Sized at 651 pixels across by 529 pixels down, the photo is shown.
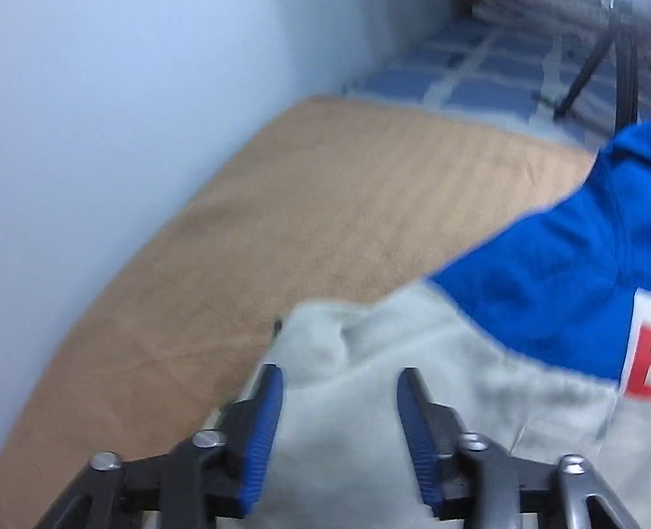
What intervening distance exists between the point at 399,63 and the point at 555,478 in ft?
2.042

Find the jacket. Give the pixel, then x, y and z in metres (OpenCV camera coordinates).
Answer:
(533, 399), at (0.108, 0.069, 0.150)

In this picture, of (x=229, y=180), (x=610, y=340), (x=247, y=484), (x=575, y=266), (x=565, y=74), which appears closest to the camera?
(x=247, y=484)

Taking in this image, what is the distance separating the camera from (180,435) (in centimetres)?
19.2

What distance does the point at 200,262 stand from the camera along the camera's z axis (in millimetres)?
284

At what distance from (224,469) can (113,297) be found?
0.278m

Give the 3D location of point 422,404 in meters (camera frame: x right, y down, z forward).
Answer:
(0.026, 0.038, 0.087)

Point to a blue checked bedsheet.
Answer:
[504,68]

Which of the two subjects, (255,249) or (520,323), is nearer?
(520,323)

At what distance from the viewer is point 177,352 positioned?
0.764 feet

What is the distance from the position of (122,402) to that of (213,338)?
0.089 meters

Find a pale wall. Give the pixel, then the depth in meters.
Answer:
[76,113], 0.229 meters

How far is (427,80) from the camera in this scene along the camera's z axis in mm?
460

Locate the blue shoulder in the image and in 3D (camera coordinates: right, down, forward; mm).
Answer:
(618, 256), at (212, -9, 190)

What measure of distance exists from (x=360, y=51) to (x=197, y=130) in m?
0.317

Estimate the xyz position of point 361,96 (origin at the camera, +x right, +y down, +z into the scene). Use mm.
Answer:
(50, -241, 463)

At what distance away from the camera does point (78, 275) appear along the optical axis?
0.285m

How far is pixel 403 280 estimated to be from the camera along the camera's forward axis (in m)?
0.234

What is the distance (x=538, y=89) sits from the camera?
40.4 cm

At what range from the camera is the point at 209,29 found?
29.5cm
